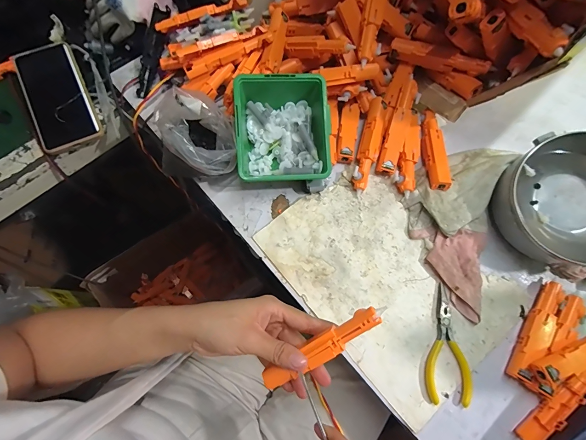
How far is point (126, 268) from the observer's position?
79.6 centimetres

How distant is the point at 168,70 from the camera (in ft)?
1.30

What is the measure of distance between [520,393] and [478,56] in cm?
39.0

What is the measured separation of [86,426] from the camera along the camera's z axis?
0.634 feet

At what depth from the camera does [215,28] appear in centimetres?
37.8

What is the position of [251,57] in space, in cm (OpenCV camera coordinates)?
(-5.4, -20.7, 39.5)

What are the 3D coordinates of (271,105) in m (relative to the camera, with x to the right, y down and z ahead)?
(-0.028, -0.147, 0.398)

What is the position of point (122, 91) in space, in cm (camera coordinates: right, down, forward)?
(-23.2, -17.4, 41.2)

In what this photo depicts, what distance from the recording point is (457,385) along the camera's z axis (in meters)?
0.34

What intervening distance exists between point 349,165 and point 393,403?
0.28 m

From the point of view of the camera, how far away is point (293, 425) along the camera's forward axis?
0.39 metres

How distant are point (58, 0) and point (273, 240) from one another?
506 mm

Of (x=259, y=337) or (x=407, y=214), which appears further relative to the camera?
(x=407, y=214)

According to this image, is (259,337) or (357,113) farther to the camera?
(357,113)

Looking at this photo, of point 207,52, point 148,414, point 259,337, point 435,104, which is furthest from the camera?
point 435,104

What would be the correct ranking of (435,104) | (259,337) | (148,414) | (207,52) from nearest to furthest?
(259,337) < (148,414) < (207,52) < (435,104)

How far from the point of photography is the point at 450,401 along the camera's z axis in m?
0.33

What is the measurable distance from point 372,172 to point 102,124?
38.1 cm

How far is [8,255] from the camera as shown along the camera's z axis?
73.4cm

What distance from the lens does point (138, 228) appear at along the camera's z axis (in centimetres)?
109.2

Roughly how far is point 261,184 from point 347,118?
0.470ft

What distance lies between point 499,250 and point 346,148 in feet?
0.74

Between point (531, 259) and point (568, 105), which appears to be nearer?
point (531, 259)
